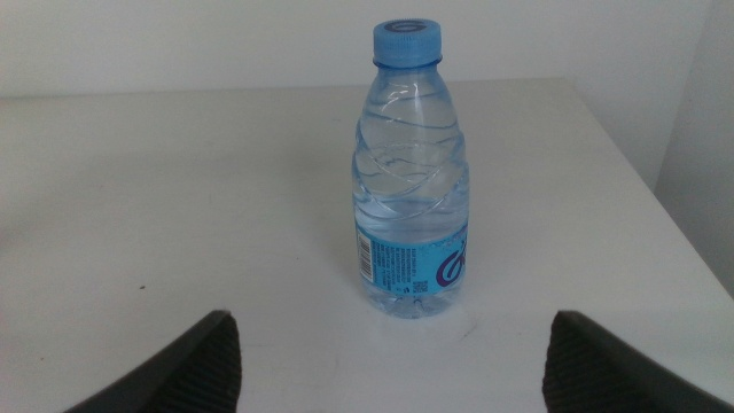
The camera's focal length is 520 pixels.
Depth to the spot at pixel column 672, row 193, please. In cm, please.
approximately 64.6 centimeters
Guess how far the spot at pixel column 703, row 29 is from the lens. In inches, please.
approximately 22.6 inches
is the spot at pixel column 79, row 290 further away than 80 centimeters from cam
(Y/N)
N
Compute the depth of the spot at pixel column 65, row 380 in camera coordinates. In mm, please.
approximately 284 millimeters
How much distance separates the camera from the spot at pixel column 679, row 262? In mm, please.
approximately 338 millimeters
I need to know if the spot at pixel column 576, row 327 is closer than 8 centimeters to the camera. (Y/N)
N
